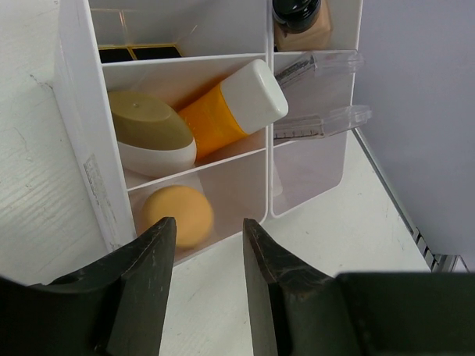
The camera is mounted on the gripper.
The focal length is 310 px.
**Question:** Viewed in portrait after a clockwise quarter-turn, does the white tray near (x=81, y=148) lie toward the bottom or top?
**Answer:** top

**Question:** Measuring sideways from the white tray near (x=81, y=148), which edge of the frame, left or right, could a ruler reach in the shortest distance?
**Answer:** left

**Question:** Going from the bottom of the image toward the top, which do you get to later: the beige dark-capped bottle near (x=299, y=16) or the orange tube near (x=233, y=109)?
**Answer:** the beige dark-capped bottle

